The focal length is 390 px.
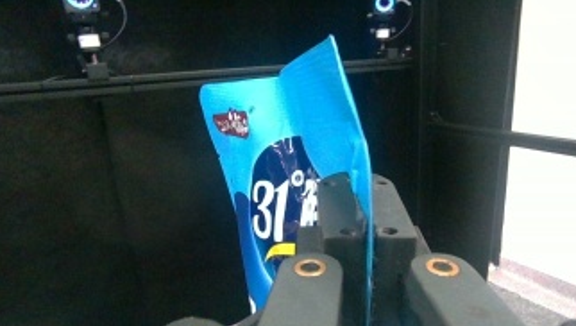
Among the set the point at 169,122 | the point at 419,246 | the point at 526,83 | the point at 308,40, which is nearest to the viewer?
the point at 419,246

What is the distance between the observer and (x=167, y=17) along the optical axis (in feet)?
3.54

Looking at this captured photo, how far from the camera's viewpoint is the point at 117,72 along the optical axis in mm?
1055

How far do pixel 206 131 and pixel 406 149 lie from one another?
0.75 m

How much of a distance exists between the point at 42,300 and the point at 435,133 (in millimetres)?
1329

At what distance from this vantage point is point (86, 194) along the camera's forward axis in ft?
3.52

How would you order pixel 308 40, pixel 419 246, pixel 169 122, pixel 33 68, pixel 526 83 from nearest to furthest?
pixel 419 246 → pixel 33 68 → pixel 169 122 → pixel 308 40 → pixel 526 83

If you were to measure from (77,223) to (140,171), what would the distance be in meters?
0.21

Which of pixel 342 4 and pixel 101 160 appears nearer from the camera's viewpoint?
pixel 101 160

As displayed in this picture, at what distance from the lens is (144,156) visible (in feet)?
3.66

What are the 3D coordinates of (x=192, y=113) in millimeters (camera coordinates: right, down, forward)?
(-270, -139, 1143)

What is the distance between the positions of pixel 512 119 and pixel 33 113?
5.678 ft

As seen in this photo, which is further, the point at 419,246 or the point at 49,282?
the point at 49,282

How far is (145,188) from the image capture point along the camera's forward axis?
1.14 metres

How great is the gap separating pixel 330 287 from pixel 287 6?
4.100 feet

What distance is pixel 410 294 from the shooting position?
0.223 feet

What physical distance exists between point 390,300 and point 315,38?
1270 millimetres

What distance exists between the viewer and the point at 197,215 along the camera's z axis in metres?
1.22

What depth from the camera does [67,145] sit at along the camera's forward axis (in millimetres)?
1029

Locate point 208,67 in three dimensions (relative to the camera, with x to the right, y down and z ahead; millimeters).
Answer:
(-225, -272, 1148)

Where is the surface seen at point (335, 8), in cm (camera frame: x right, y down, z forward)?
(15.6, -50.2, 127.8)

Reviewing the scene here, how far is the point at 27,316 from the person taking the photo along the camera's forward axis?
1053mm

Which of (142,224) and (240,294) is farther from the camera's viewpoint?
(240,294)
